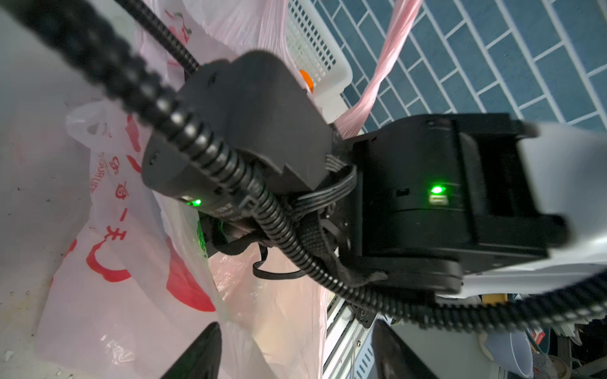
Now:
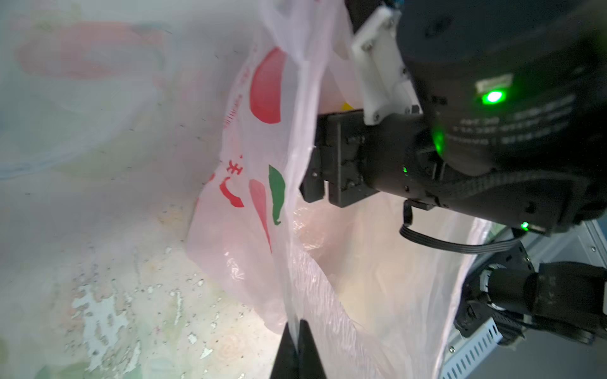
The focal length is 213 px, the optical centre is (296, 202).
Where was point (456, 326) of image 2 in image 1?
[358, 320]
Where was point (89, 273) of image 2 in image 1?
out of view
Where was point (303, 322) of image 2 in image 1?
moved
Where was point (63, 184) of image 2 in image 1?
out of view
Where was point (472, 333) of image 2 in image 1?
[370, 324]
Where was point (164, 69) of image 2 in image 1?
out of view
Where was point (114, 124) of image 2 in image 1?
out of view
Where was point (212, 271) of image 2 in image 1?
[85, 360]
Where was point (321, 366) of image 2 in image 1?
moved
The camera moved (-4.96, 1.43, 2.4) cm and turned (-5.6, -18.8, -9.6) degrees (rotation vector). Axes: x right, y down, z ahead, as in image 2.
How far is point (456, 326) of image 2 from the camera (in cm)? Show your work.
Same point in image 1: (358, 320)
Lens distortion: small, but non-square pixels can throw off triangulation
Depth by eye ≈ 35.3 cm
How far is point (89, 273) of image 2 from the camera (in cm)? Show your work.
Same point in image 1: out of view, so can't triangulate
Depth by eye ≈ 25.4 cm
